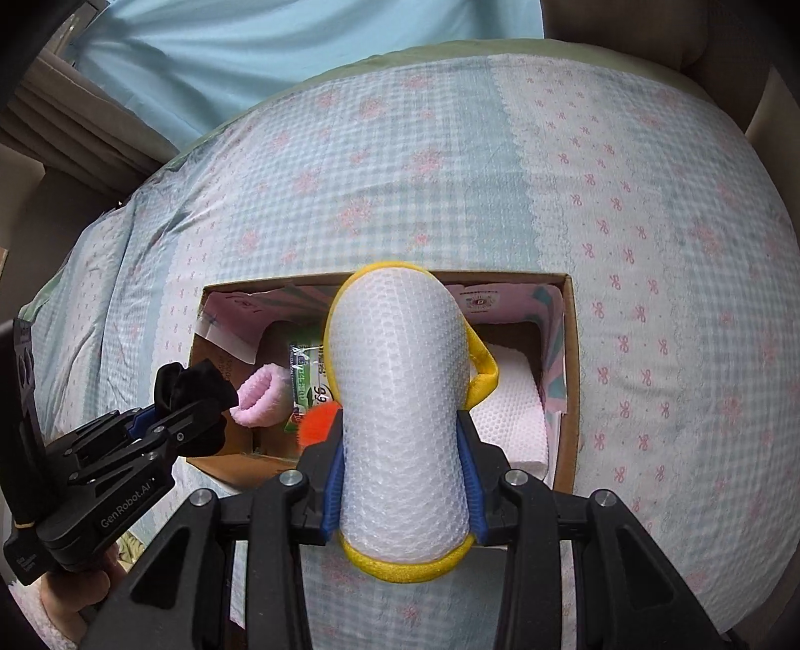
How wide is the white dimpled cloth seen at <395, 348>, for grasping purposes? Roughly 36 mm
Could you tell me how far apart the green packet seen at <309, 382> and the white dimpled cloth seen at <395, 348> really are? Roughly 189 mm
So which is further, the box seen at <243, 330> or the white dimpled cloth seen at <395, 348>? The box
